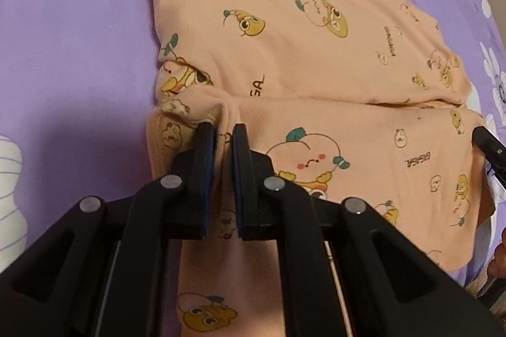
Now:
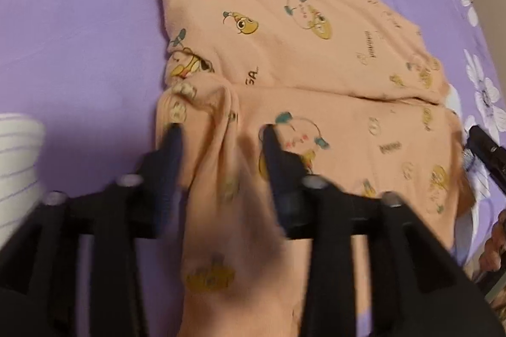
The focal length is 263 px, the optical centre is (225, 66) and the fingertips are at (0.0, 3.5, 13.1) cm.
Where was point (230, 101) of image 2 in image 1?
[227, 119]
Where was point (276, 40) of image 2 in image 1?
[285, 42]
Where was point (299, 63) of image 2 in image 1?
[312, 68]
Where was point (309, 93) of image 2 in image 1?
[324, 103]
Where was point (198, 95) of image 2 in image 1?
[192, 114]
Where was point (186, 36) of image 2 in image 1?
[179, 42]
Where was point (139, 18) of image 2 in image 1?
[128, 21]
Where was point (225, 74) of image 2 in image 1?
[226, 86]
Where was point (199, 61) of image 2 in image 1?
[195, 73]
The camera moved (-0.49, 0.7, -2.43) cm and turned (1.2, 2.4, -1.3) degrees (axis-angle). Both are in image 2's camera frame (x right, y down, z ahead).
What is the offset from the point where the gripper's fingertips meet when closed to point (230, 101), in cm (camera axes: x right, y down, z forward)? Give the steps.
In image 1: (227, 119)
Lens distortion: small
With the camera's turn undone = (227, 119) rotated by (-1.2, -2.4, 1.3) degrees = (215, 125)
Parallax in y = 125 − 101 = 24 px
Pixels from centre = 125 − 66 = 59 px
Depth = (focal length × move down − pixels from centre × move ahead) / parallax = (263 × 0.7 − 59 × (-2.43)) / 24 = (184.1 − (-143.37)) / 24 = 327.47 / 24 = 13.6 cm
Right of the camera = (x − centre x) × depth / focal length = (230 − 225) × 13.6 / 263 = 0.3 cm
Down from the camera = (y − centre y) × depth / focal length = (101 − 66) × 13.6 / 263 = 1.8 cm
From the fingertips = (right, down, depth) − fingertips = (0.3, 1.8, 13.6) − (0.0, 3.5, 13.1) = (0.3, -1.7, 0.5) cm
Would closing now pinch that exact spot? maybe
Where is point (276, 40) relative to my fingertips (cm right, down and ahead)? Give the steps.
In image 1: (285, 42)
Lens distortion: small
With the camera's turn undone = (285, 42) rotated by (-1.2, -2.4, 1.3) degrees = (274, 49)
Parallax in y = 49 − 40 = 9 px, too small to triangulate
Depth by eye ≈ 18.0 cm
Right of the camera = (x − centre x) × depth / focal length = (276 − 225) × 18.0 / 263 = 3.5 cm
Down from the camera = (y − centre y) × depth / focal length = (40 − 66) × 18.0 / 263 = -1.8 cm
From the fingertips = (right, down, depth) − fingertips = (3.5, -1.8, 18.0) − (0.0, 3.5, 13.1) = (3.5, -5.3, 4.9) cm
Would closing now pinch that exact spot? no
